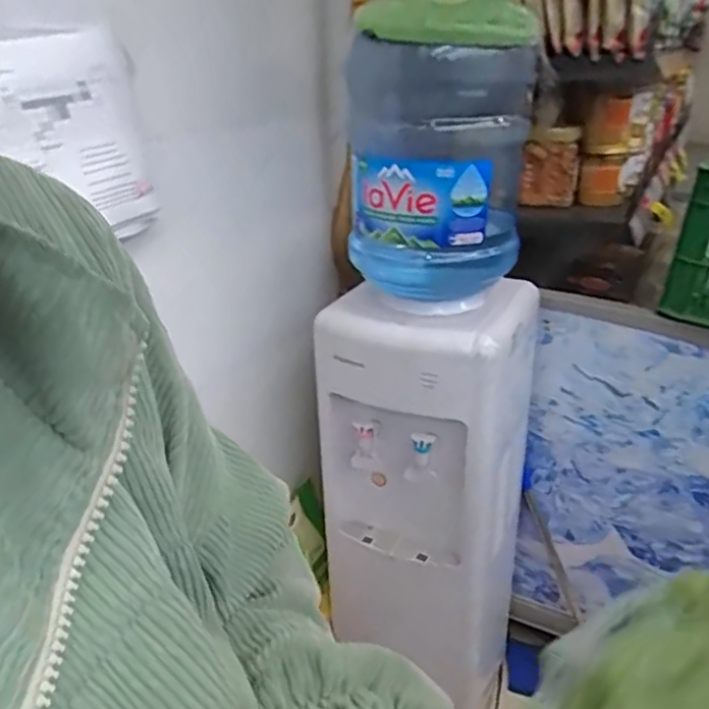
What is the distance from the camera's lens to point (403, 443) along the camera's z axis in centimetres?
97.5

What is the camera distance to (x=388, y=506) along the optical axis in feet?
3.575

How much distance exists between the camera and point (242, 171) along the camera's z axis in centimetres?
149.4

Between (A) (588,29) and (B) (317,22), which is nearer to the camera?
(B) (317,22)

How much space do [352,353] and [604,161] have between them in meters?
0.730

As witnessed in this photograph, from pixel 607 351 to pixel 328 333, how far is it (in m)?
0.504

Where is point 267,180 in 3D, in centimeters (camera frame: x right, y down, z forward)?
(-20.6, -41.1, 147.6)

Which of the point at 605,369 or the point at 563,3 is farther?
the point at 563,3

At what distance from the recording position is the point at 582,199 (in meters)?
1.397

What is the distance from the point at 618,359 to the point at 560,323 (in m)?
0.117

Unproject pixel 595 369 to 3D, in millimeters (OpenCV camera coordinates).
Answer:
(439, 27, 1136)

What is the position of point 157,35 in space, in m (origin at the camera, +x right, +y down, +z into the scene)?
(-0.469, -0.760, 1.486)

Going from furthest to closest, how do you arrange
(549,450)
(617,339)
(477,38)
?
1. (549,450)
2. (617,339)
3. (477,38)

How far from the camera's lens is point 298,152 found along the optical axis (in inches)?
55.68

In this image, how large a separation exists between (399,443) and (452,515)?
154 mm

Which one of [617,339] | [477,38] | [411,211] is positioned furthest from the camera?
[617,339]

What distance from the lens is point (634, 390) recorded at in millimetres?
1113

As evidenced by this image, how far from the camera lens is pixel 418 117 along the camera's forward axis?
0.925 metres

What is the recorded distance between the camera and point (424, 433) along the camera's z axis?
947 millimetres

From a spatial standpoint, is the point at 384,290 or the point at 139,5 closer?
the point at 384,290

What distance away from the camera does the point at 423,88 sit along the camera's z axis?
0.918 m

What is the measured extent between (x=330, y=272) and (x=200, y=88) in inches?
21.50

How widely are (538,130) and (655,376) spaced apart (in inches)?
21.31
